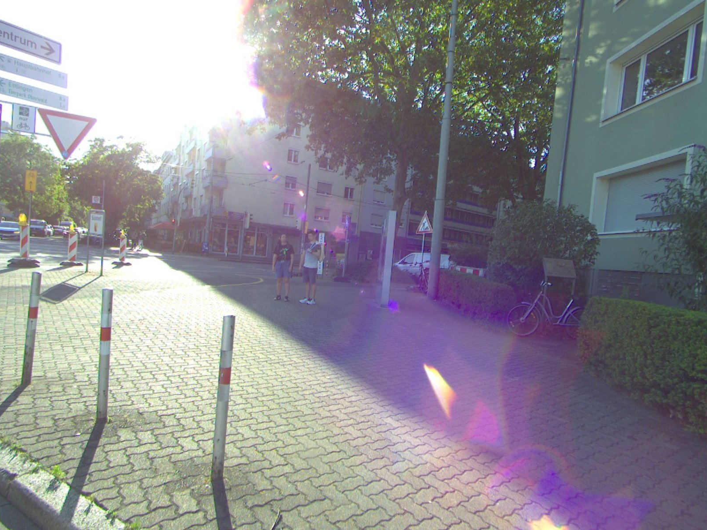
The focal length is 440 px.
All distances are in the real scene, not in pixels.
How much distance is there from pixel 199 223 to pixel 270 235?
8717mm

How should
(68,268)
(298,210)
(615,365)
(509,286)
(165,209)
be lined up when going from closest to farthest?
(615,365) → (509,286) → (68,268) → (298,210) → (165,209)

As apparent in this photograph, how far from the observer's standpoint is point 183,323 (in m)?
7.02

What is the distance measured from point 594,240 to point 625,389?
4834 millimetres

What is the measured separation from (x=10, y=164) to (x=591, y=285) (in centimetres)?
8589

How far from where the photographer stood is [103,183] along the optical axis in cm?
4650

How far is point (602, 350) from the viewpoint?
550cm

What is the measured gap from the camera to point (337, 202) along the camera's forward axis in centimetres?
4919

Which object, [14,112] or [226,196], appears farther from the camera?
[226,196]

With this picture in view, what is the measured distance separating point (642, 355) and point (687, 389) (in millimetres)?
641

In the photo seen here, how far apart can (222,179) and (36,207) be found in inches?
1863

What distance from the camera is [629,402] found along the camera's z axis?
492cm

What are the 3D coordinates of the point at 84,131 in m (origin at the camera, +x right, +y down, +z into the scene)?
(-4.40, -2.09, 7.10)

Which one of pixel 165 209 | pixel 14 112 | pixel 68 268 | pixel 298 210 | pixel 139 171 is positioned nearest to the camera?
pixel 14 112

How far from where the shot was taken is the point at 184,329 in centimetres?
662

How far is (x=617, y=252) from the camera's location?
10.7 m

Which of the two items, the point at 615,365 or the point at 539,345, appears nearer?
the point at 615,365

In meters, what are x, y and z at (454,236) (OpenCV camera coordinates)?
(14.84, -4.03, 64.42)

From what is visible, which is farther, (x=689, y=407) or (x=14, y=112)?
(x=14, y=112)

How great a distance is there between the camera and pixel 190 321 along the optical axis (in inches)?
282

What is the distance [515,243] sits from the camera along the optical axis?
33.7 feet

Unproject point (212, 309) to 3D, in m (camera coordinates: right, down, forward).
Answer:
(-2.81, 0.85, 8.63)

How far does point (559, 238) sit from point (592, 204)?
3339 mm
